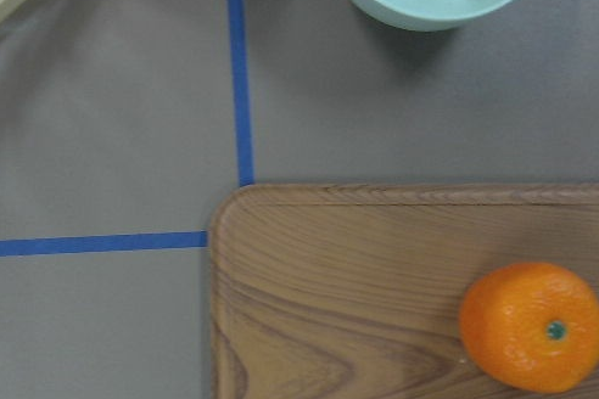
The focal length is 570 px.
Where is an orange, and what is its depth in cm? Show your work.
Position in the image: (535, 330)
Opposite edges: (533, 263), (533, 391)
Apparent size = 391 - 263 = 128 px
Real size ≈ 6.9 cm
Distance = focal length · real size / apparent size = 570 · 6.9 / 128 = 30.7 cm
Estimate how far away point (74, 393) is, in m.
0.352
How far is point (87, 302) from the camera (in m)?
0.356
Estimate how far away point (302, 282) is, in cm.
34.0
